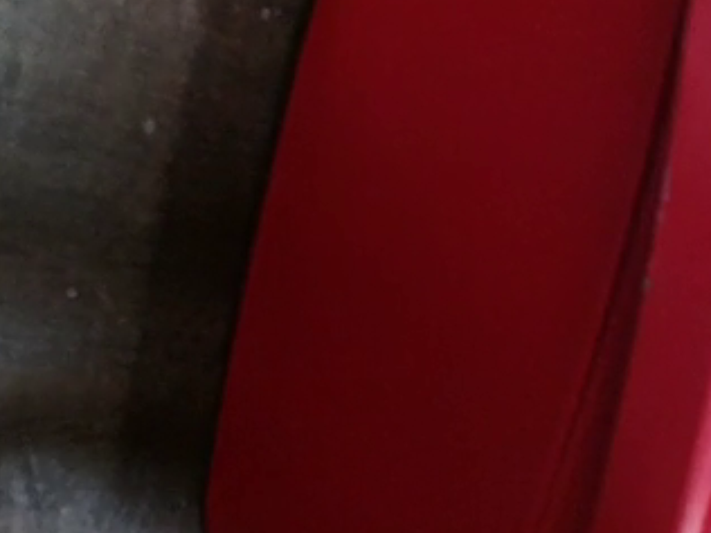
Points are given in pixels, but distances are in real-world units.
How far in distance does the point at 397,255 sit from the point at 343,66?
0.027 meters

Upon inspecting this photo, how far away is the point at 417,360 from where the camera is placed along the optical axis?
0.089 meters

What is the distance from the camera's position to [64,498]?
0.307 feet

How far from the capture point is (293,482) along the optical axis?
9.8 cm

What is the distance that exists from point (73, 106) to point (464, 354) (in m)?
0.054

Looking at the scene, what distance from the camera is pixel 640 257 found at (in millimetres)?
76

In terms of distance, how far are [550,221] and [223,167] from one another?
0.153 feet

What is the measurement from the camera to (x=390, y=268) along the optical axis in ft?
0.302

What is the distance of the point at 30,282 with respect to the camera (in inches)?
3.34

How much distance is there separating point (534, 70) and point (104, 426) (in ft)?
0.233

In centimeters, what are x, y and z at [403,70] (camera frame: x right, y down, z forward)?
(0.6, -2.5, 9.3)

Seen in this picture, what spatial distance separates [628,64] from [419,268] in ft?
0.112

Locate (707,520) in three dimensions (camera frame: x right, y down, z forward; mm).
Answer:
(39, 28, 75)

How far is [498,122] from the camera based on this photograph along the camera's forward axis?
0.281 feet

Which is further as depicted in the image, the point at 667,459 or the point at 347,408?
the point at 347,408

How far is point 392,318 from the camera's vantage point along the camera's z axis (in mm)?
91

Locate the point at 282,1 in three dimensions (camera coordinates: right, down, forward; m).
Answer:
(-0.011, -0.038, 0.105)

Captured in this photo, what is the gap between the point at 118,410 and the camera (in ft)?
0.323

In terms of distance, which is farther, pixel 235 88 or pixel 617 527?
pixel 235 88
